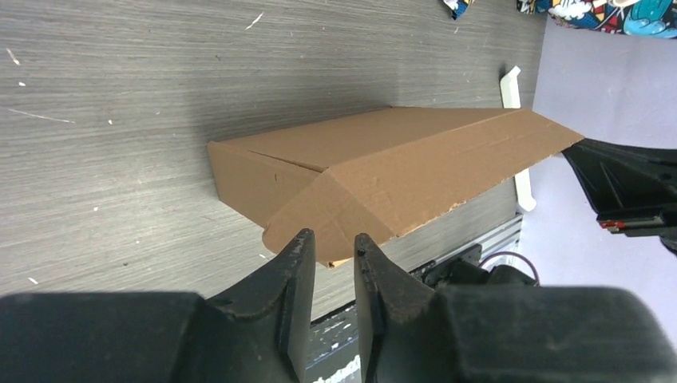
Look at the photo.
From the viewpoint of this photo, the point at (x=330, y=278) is 48.4 centimeters away.
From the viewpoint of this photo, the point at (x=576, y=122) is 73.6 centimeters away.
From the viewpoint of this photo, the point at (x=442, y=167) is 21.8 centimeters away.
